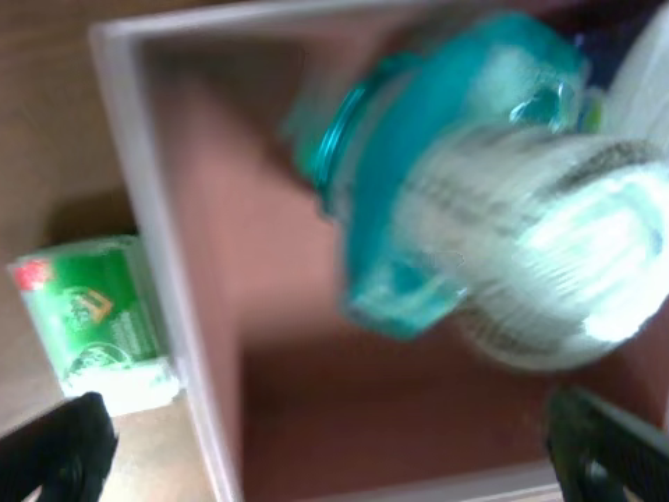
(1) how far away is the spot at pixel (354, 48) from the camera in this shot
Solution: 20.7 cm
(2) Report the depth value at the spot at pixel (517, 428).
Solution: 21.9 cm
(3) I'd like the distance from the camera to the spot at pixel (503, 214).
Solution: 8.7 cm
